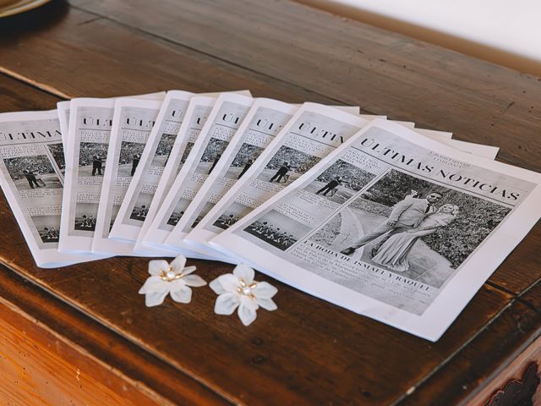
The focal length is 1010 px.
> What would a ruler say the white flower earring at <170, 282> is, lengthwise? Round it.
2 inches
> Report the depth value at the white flower earring at <170, 282>. Round it.
31 inches
